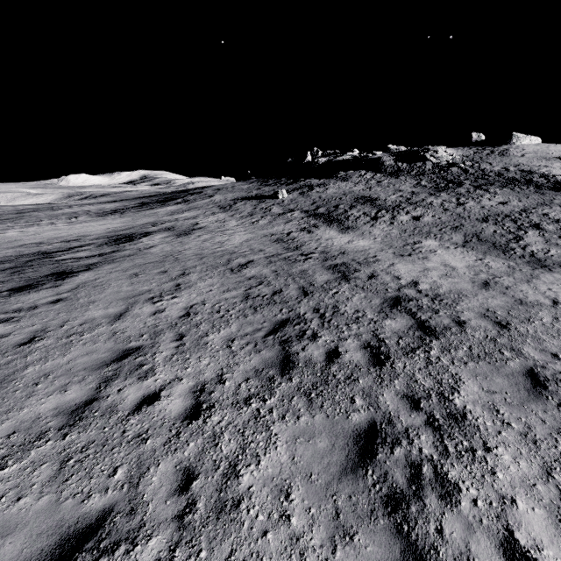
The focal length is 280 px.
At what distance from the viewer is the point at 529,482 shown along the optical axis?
13.0 ft

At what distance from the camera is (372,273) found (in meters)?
12.1

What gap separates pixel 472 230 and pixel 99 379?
68.6ft

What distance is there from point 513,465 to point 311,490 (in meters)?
3.06

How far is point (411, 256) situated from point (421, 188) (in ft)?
71.8

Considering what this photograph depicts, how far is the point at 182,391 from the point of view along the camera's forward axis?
5.77 meters

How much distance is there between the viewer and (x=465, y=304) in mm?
9133

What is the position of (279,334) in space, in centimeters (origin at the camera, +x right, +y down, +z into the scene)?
(-4, 149, 775)

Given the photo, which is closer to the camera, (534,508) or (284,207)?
(534,508)

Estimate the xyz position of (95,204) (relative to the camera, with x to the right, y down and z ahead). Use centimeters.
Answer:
(-3249, -1329, 4916)

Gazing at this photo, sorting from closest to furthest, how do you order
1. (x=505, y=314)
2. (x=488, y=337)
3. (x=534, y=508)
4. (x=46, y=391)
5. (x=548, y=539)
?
(x=548, y=539) < (x=534, y=508) < (x=46, y=391) < (x=488, y=337) < (x=505, y=314)

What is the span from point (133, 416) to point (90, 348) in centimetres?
315

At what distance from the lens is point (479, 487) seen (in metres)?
3.90

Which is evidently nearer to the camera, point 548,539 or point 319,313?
point 548,539

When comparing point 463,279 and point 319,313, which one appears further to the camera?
point 463,279

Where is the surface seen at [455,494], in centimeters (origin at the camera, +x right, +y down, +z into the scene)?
(238, 291, 381)

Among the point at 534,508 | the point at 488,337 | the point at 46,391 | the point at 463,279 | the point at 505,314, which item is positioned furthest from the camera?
the point at 463,279

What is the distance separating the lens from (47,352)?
7.12 metres

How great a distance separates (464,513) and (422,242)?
15.4 m

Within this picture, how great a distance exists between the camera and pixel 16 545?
10.9ft

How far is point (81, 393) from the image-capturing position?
571 centimetres

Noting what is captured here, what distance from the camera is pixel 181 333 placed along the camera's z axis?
7.89 metres

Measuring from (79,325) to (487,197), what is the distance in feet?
102
